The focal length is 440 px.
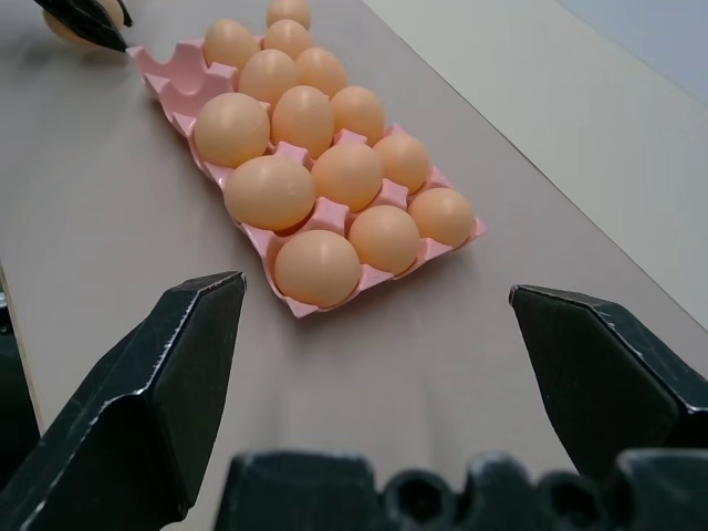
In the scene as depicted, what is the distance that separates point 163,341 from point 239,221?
16.6 cm

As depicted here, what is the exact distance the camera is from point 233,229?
0.856 feet

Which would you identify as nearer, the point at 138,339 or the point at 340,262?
the point at 138,339

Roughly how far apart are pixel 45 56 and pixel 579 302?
38.2 centimetres

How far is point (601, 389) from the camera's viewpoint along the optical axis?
71 mm

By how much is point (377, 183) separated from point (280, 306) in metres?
0.091

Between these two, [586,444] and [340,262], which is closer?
[586,444]

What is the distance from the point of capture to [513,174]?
0.368m

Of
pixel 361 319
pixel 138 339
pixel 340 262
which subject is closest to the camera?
pixel 138 339

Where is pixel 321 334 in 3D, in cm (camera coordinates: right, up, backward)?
(-1.4, -3.7, -23.0)

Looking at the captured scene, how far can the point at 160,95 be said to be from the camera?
26.9 centimetres

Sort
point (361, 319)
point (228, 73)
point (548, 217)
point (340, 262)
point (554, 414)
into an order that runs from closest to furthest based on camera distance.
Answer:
point (554, 414) → point (340, 262) → point (361, 319) → point (228, 73) → point (548, 217)

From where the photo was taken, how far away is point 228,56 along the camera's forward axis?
300 millimetres

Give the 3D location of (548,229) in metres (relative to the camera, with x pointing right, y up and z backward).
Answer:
(0.152, 0.026, -0.332)

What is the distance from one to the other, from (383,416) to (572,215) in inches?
9.70

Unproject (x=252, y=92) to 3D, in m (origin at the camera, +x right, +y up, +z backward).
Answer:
(-0.062, 0.110, -0.281)

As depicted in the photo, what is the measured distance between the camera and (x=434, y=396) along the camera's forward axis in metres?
0.222

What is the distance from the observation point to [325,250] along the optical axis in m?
0.210

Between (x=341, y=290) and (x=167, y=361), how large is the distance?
152mm

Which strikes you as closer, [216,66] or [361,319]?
[361,319]

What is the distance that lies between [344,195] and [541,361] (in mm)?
171

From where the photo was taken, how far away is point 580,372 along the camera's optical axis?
0.076 meters

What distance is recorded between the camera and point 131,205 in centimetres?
25.3
